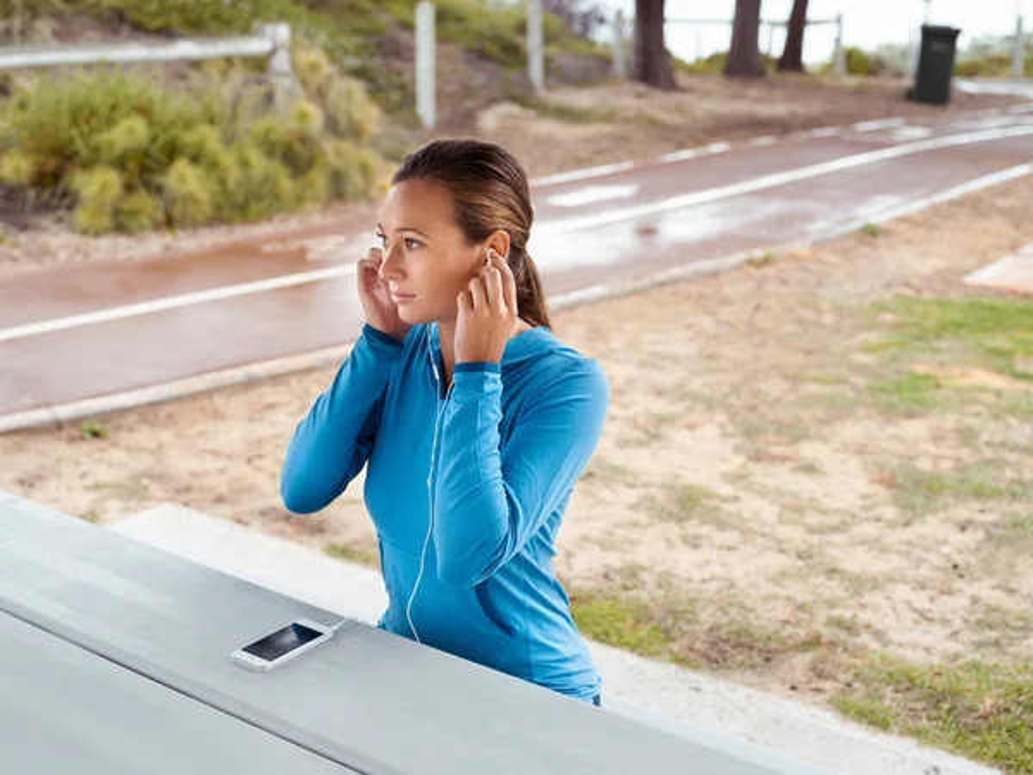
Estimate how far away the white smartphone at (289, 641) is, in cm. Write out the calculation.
Edges: (242, 664), (323, 624)
Actual span parallel to the image plane ≈ 12.3 cm
Span in pixels = √((323 - 242)² + (664 - 624)²) = 90 px
Focal length ≈ 1330 px
Depth = focal length × actual span / span in pixels = 1330 × 12.3 / 90 = 181.8 cm
